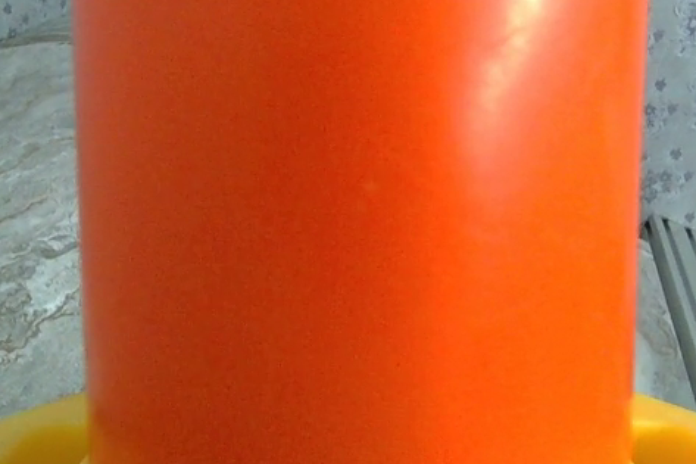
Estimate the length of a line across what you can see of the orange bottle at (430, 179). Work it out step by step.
Real size ≈ 5.3 cm
Edge pixels: (80, 179), (636, 179)
Size in the image = 636 - 80 = 556 px
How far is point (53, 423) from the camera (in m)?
0.069
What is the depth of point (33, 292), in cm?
35.9
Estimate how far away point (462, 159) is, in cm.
4.5
